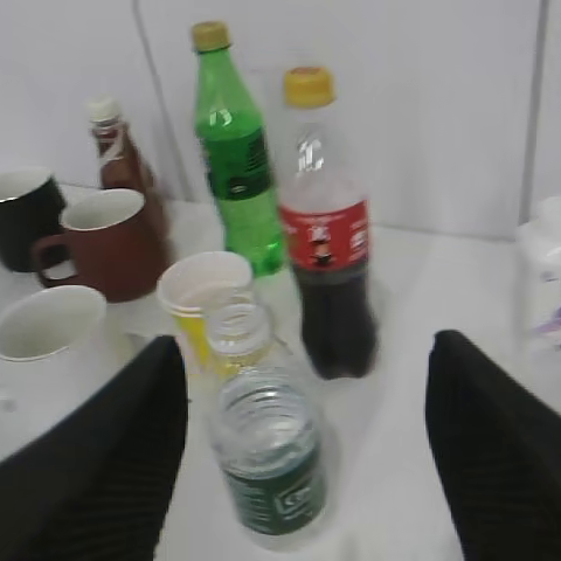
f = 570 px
Measure the gap from the fingertips to the green soda bottle seen at [230, 134]. In cm, please.
approx. 43.3 cm

Measure the gap from the fingertips to the white mug seen at [53, 330]. In cm, please.
approx. 39.0 cm

